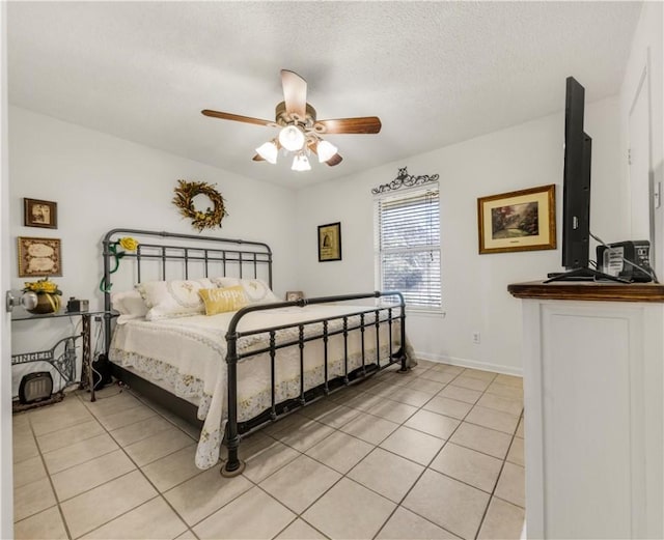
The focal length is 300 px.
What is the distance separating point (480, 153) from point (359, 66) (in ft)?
5.84

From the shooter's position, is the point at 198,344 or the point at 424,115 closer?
the point at 198,344

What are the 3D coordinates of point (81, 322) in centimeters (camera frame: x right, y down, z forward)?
(-232, 49, 275)

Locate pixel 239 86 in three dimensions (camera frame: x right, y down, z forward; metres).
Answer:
(-0.69, -1.36, 2.19)

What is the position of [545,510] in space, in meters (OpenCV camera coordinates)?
(0.65, 0.74, 0.91)

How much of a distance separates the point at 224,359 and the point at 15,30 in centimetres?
222

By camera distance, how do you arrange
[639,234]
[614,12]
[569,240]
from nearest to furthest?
1. [569,240]
2. [614,12]
3. [639,234]

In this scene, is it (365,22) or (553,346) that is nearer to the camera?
(553,346)

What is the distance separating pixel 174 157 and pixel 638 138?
13.4ft

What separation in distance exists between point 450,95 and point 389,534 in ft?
9.33

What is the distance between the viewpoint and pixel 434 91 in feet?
7.63

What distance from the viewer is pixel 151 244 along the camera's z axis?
3.23 metres

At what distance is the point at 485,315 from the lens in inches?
122

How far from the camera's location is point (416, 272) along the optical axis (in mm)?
3666

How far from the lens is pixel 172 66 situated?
1996 millimetres

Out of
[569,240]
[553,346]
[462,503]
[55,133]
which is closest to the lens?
[553,346]

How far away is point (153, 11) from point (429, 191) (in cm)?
290

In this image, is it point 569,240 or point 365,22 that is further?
point 365,22

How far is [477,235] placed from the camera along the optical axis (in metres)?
3.14

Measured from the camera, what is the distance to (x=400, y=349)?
10.1 ft

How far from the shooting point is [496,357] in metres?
3.03

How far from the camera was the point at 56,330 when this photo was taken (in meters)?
2.62

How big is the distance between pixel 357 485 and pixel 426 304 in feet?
7.96
